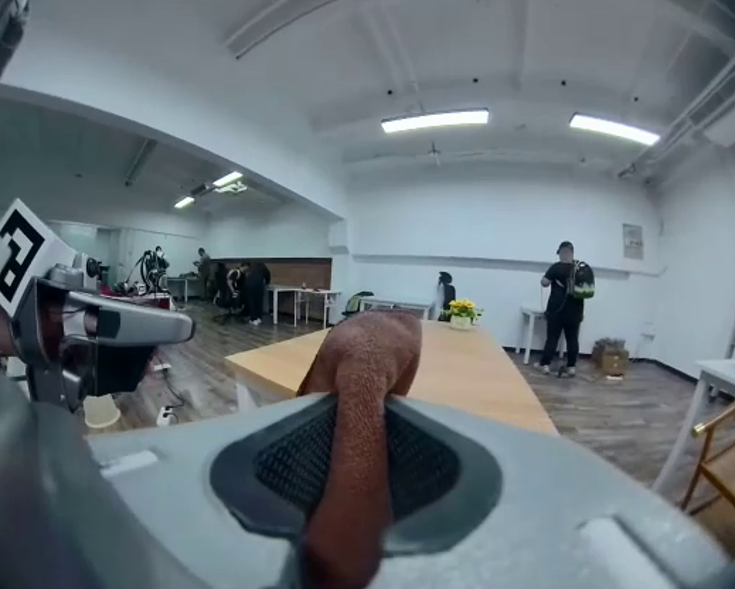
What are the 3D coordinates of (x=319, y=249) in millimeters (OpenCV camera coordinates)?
(-972, -901, 4186)

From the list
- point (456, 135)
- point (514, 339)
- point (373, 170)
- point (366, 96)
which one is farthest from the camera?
point (373, 170)

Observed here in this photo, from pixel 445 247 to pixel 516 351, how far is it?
79.21 inches

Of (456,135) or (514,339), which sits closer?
(456,135)

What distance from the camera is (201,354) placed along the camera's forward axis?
2055mm

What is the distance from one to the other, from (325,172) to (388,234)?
4.803ft

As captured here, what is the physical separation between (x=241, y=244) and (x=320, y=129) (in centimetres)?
386.8

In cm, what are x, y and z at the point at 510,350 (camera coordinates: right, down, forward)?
(226.7, 89.2, 298.6)

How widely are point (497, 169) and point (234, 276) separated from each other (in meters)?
5.101

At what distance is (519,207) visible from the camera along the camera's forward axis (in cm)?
272.5

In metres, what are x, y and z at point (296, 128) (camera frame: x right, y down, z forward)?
(-0.941, -2.234, 2.335)

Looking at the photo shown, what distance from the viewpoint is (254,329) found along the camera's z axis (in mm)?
3395

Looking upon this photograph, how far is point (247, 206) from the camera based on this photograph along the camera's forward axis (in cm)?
497.1

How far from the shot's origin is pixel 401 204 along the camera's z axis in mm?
3446

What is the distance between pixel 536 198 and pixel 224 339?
5.090m

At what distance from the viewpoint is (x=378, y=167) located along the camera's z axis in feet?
11.497

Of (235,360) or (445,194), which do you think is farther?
(445,194)

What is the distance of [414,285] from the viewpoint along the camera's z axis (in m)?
3.539

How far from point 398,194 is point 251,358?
3.585 metres

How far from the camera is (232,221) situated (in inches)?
206.56

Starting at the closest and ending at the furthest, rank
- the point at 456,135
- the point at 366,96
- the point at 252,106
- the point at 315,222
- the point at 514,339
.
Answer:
the point at 252,106 → the point at 366,96 → the point at 456,135 → the point at 514,339 → the point at 315,222

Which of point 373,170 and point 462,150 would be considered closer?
point 462,150

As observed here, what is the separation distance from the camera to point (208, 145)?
4.715 ft
